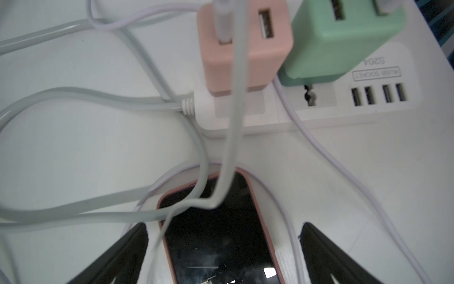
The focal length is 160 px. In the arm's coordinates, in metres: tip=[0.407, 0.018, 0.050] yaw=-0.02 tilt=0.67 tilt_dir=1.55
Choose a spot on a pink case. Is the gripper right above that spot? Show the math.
Pink case: at (221, 243)
Where the gripper would land: (224, 220)
Error right in the picture ≈ -0.003 m
Error up in the picture ≈ -0.015 m
Picture right, in the arm's axes = (cos(yaw), sin(yaw)) = (cos(-0.02), sin(-0.02)) = (1.000, -0.020)
Picture up, in the arm's axes = (-sin(yaw), cos(yaw)) = (0.020, 1.000)
Move = error right · picture right + error up · picture up = -0.003 · (1.000, -0.020) + (-0.015) · (0.020, 1.000) = (-0.003, -0.015) m
Goal = tip + move = (0.407, 0.018) + (-0.003, -0.015) = (0.404, 0.003) m
Length of the move = √((-0.003)² + (-0.015)²) = 0.015 m
Lined up (within 0.02 m)? 0.015 < 0.02, so yes
